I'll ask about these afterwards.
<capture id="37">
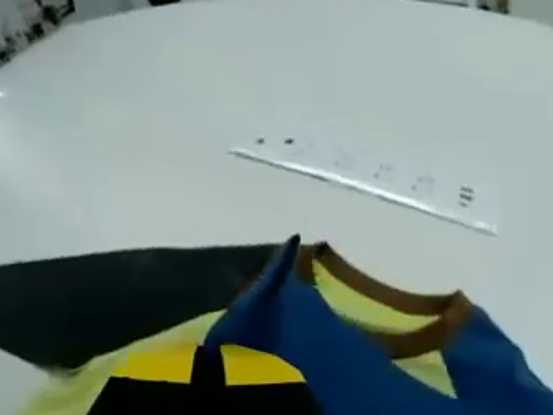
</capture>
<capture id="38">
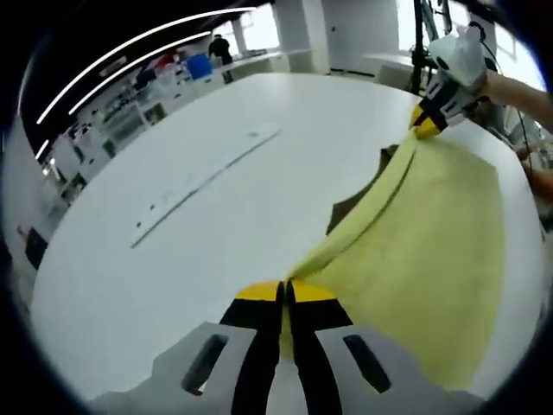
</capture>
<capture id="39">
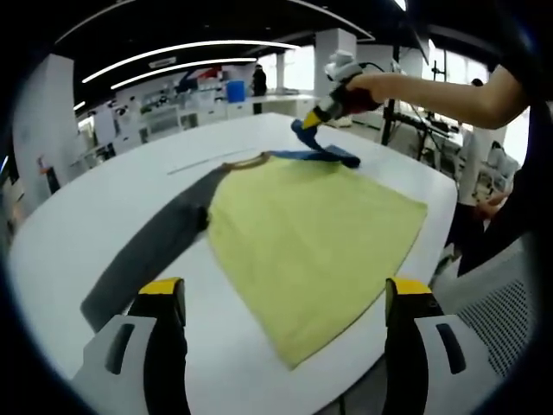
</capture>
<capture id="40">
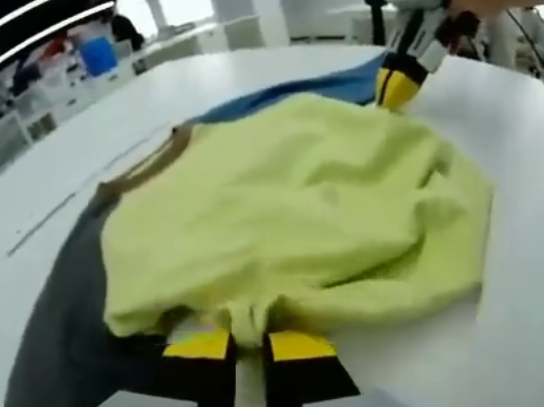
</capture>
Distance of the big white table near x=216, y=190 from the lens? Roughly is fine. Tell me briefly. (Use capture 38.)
Its depth is about 219 mm.
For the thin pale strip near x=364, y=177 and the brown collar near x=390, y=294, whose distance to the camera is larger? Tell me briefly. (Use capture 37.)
My answer is the thin pale strip.
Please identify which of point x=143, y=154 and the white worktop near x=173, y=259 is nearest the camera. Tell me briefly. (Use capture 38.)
The nearer one is the white worktop near x=173, y=259.
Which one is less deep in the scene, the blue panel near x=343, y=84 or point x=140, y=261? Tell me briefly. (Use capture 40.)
Point x=140, y=261 is closest.
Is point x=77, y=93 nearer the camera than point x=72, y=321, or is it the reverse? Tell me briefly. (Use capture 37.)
Point x=72, y=321 is in front.
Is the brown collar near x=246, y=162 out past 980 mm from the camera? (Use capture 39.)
no
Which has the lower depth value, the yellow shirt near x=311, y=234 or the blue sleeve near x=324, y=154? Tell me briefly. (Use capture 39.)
I'd say the yellow shirt.
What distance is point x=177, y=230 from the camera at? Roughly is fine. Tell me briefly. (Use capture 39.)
I'd say 261 mm.
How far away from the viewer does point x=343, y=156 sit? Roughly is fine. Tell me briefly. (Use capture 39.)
Roughly 470 mm from the viewpoint.
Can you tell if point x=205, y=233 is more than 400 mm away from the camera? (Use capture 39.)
no
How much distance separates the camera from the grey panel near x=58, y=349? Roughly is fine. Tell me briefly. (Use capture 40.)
124 mm or so.
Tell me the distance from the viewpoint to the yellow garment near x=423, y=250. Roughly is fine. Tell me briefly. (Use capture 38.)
It's about 121 mm away.
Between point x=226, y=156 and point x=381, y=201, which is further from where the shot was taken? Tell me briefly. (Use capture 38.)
My answer is point x=226, y=156.
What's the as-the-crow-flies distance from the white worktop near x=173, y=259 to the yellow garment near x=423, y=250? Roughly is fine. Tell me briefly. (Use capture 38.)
Close to 243 mm.
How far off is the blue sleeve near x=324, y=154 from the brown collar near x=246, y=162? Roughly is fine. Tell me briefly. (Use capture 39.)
Around 202 mm.
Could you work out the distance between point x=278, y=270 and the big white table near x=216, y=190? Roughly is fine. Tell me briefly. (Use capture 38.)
Around 132 mm.
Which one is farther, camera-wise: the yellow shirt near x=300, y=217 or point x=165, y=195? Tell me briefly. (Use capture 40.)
Probably point x=165, y=195.
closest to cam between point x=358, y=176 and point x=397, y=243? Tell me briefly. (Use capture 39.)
Point x=397, y=243 sits closer.
